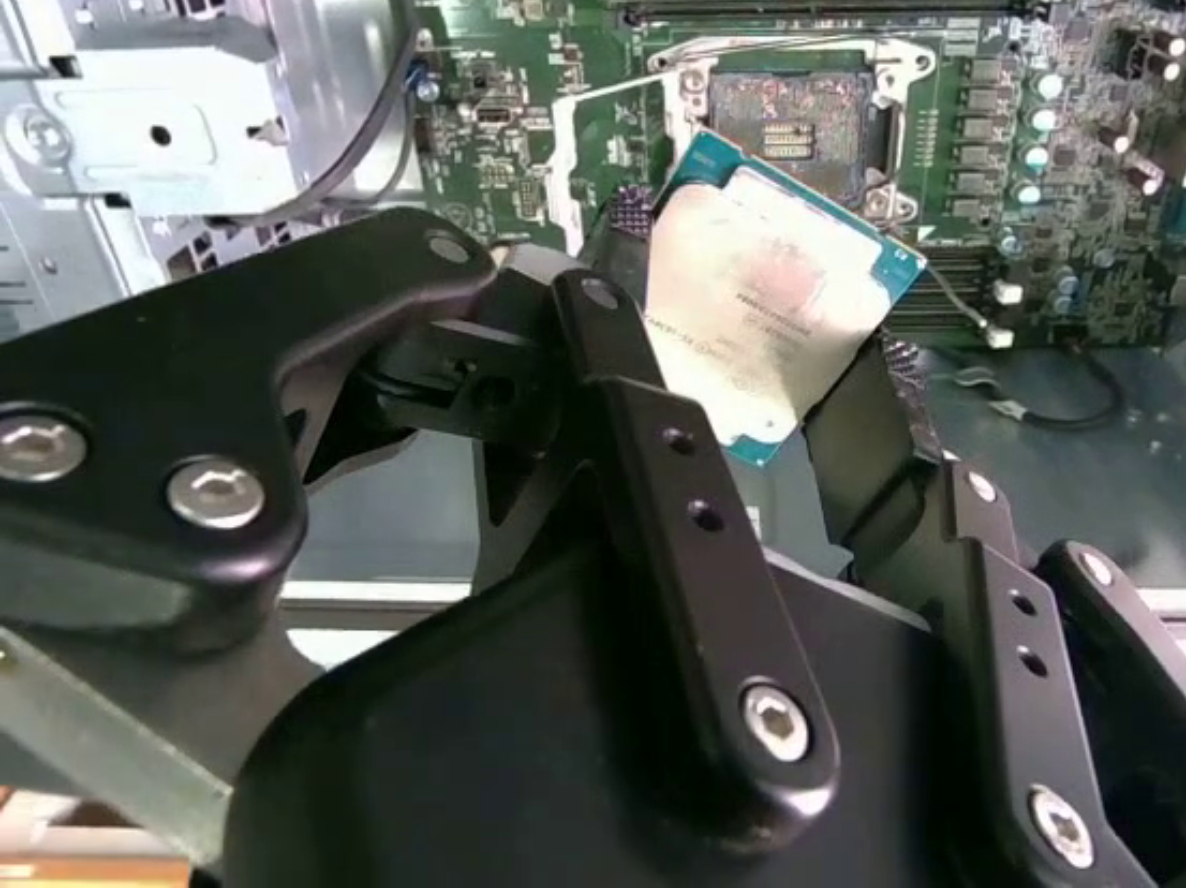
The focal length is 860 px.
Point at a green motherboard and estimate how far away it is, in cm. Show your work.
Location: (959, 46)
Opposite edges: (421, 101), (1184, 101)
Size in the image = 1184 - 421 = 763 px
Real size ≈ 28.0 cm
Distance = focal length × real size / size in the image = 860 × 28.0 / 763 = 31.6 cm
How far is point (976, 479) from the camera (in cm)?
12.2
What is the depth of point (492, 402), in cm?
10.6
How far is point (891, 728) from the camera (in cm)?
7.7
